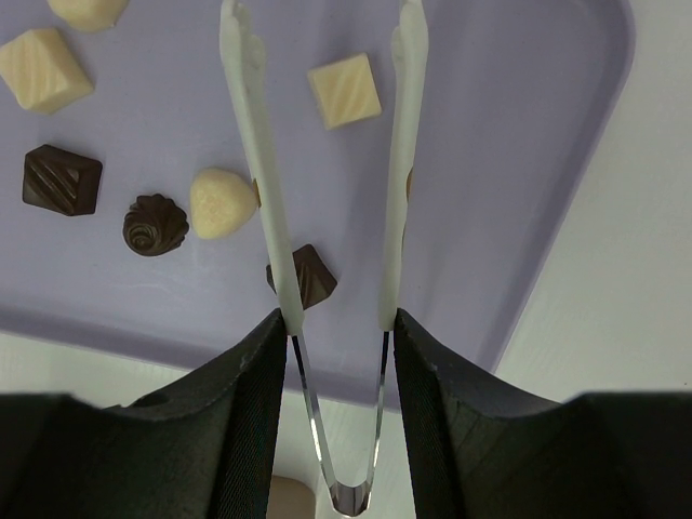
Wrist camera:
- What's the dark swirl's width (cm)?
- 2.7 cm
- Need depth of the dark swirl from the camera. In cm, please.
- 18.9 cm
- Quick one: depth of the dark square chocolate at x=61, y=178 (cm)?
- 18.1 cm
